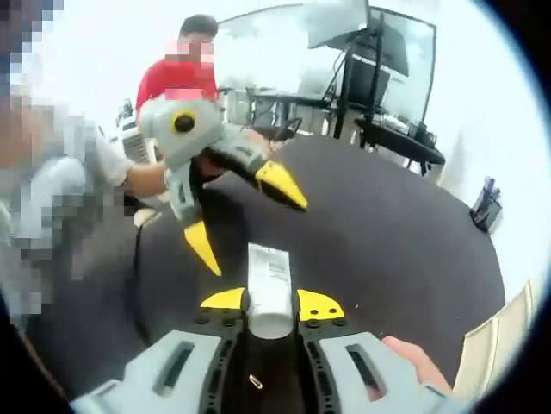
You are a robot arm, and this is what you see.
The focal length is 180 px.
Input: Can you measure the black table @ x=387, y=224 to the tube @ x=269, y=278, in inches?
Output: 8.9
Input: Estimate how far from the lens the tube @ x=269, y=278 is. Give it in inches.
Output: 4.5
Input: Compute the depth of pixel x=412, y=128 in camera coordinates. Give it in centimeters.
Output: 86.8
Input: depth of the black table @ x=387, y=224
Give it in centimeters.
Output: 24.6
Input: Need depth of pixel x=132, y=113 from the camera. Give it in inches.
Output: 103.5
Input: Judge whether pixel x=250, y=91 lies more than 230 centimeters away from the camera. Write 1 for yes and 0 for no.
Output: 0
